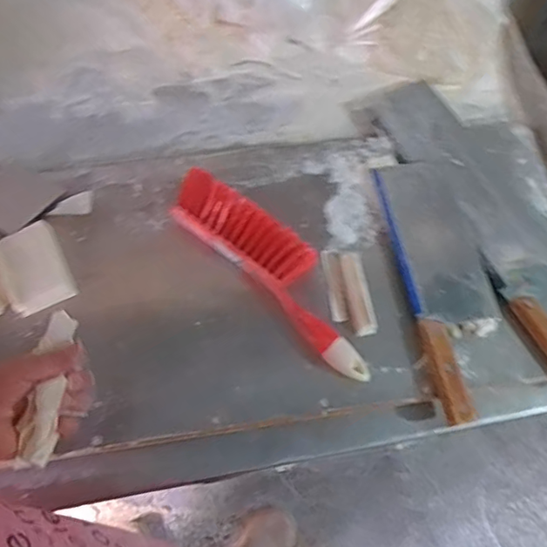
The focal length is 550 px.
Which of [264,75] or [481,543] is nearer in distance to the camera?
[264,75]

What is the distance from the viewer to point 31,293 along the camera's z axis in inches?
24.13

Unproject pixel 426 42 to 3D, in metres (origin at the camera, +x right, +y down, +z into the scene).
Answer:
(0.221, -0.334, 0.800)

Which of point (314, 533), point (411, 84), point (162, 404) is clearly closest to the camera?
point (162, 404)

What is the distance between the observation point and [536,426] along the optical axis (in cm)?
143.6

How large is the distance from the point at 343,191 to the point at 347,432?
29.6cm

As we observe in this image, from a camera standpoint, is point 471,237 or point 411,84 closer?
point 471,237

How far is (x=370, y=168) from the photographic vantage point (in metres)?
0.717

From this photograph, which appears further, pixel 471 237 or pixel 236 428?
pixel 471 237

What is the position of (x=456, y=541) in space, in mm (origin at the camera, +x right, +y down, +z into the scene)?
(440, 643, 1331)

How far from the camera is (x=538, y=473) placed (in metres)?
1.401

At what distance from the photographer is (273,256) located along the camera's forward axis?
0.629 m

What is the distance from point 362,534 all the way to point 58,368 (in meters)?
1.086

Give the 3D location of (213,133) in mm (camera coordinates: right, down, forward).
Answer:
(-82, -193, 766)

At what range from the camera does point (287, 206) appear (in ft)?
2.287

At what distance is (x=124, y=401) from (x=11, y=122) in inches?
16.09

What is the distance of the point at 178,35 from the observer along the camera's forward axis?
2.636ft

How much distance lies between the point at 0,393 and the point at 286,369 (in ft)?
0.923

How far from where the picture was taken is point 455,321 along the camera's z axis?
0.637 m

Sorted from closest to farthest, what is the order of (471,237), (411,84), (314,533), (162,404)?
(162,404) → (471,237) → (411,84) → (314,533)

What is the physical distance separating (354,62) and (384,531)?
108.0 cm

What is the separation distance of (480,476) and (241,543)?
0.609 m

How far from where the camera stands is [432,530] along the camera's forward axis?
1.334 meters
